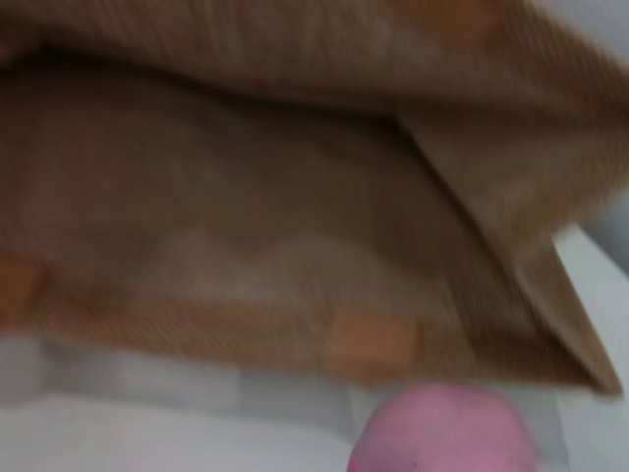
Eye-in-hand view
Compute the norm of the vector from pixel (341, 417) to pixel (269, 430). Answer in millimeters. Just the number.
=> 35
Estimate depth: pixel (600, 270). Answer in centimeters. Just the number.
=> 38.6
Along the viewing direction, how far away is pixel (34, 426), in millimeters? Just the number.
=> 255
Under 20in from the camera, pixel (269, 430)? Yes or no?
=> Yes
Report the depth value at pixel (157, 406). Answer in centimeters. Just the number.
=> 27.3
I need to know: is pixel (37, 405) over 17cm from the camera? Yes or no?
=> Yes
